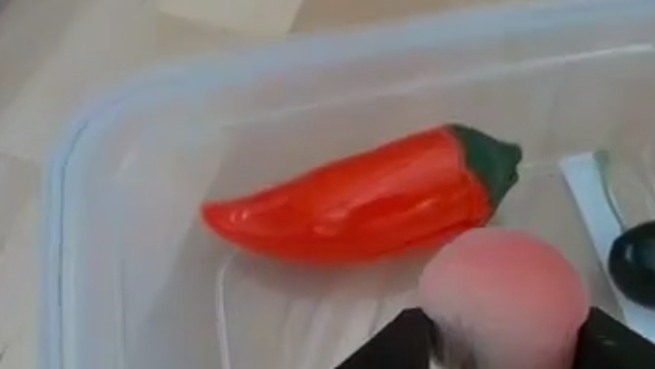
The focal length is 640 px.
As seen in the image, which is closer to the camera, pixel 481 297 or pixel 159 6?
pixel 481 297

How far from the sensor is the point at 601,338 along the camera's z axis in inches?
3.26

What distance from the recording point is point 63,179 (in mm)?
150

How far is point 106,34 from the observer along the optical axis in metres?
0.23

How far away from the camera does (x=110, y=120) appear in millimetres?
155

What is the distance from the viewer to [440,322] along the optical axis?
0.10 metres

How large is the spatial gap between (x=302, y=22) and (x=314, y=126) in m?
0.06

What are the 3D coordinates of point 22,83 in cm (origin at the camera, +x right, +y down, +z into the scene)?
(-9.5, -3.2, 22.6)

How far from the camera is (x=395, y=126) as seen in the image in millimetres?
180

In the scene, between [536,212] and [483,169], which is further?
[536,212]

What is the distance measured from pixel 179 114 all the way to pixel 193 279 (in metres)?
0.05

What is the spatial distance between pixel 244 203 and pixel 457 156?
0.06m

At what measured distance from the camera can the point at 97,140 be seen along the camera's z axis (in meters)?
0.15

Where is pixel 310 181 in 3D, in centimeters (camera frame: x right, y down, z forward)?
(-0.4, -0.1, 16.9)

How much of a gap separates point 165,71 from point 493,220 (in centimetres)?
9.6

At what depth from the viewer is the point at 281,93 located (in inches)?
6.57

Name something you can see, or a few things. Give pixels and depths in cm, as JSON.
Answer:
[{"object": "pink peach", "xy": [503, 322], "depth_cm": 9.3}, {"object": "small dark berry", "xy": [654, 265], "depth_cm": 15.1}, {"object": "red pepper", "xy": [352, 203], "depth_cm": 16.4}]

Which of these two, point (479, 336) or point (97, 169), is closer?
point (479, 336)
